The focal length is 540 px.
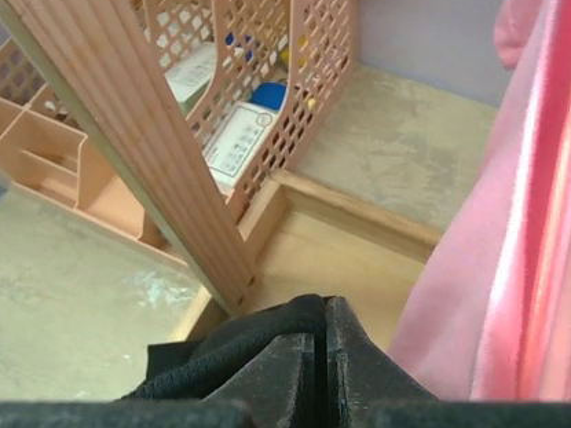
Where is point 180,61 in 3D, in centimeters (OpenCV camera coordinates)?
(-11.0, -16.1, 59.3)

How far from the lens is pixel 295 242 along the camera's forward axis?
53.6 centimetres

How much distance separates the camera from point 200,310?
0.466 metres

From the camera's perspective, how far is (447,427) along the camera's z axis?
0.032 metres

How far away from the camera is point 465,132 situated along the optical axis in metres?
0.580

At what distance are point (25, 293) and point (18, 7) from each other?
0.434 meters

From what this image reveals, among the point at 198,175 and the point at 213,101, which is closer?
the point at 198,175

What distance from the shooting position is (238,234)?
41.8 cm

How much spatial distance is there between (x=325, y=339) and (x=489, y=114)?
541 millimetres

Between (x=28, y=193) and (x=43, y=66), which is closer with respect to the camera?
(x=43, y=66)

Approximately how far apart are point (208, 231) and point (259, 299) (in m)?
0.155

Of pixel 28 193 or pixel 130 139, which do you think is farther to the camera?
pixel 28 193

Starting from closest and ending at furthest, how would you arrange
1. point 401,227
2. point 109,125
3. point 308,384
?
point 308,384, point 109,125, point 401,227

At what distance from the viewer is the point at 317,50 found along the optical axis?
1.656 feet

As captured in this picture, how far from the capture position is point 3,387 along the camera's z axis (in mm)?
516

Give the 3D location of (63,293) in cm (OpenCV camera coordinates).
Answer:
(-22.1, 8.1, 55.4)

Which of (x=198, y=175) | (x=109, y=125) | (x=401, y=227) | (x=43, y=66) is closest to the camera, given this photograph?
(x=43, y=66)

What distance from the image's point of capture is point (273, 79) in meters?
0.613

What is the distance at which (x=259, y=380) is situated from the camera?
0.286 feet

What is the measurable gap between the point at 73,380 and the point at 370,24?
48.1 cm

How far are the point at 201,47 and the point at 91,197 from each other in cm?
20.0

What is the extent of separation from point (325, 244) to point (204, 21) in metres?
0.279

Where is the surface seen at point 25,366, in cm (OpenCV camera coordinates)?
(-24.7, 14.6, 52.3)
